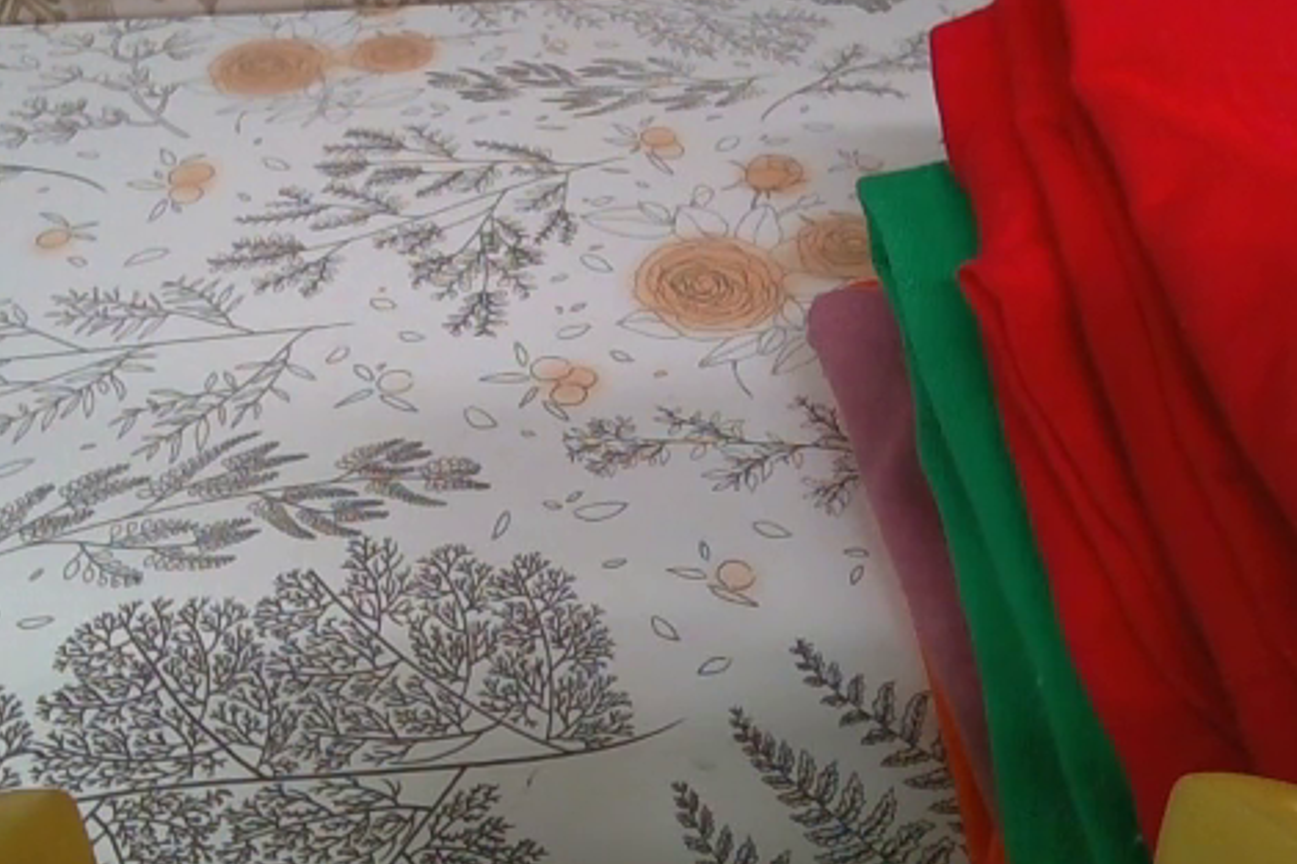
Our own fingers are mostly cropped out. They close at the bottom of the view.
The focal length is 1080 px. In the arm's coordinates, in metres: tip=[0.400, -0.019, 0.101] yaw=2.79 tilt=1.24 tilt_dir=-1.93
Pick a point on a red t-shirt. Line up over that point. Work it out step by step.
Red t-shirt: at (1270, 230)
Spot straight below the gripper: below the picture
Gap right in the picture: about 0.074 m
Gap up in the picture: about 0.059 m
Picture right, in the arm's axes = (cos(yaw), sin(yaw)) = (cos(2.79), sin(2.79)) = (-0.939, 0.344)
Picture up, in the arm's axes = (-sin(yaw), cos(yaw)) = (-0.344, -0.939)
Move = gap right * picture right + gap up * picture up = 0.074 * (-0.939, 0.344) + 0.059 * (-0.344, -0.939) = (-0.090, -0.030) m
New position = tip + move = (0.400, -0.019) + (-0.090, -0.030) = (0.310, -0.049) m
Distance to move = sqrt((-0.090)^2 + (-0.030)^2) = 0.095 m
Already lined up (within 0.02 m)? 0.095 >= 0.02, so no
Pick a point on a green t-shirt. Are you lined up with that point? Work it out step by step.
Green t-shirt: at (981, 539)
Spot straight below the gripper: below the picture
Gap right in the picture: about 0.057 m
Gap up in the picture: about 0.065 m
Picture right, in the arm's axes = (cos(yaw), sin(yaw)) = (cos(2.79), sin(2.79)) = (-0.939, 0.344)
Picture up, in the arm's axes = (-sin(yaw), cos(yaw)) = (-0.344, -0.939)
Move = gap right * picture right + gap up * picture up = 0.057 * (-0.939, 0.344) + 0.065 * (-0.344, -0.939) = (-0.076, -0.041) m
New position = tip + move = (0.400, -0.019) + (-0.076, -0.041) = (0.324, -0.060) m
Distance to move = sqrt((-0.076)^2 + (-0.041)^2) = 0.086 m
Lined up (within 0.02 m)? 0.086 >= 0.02, so no
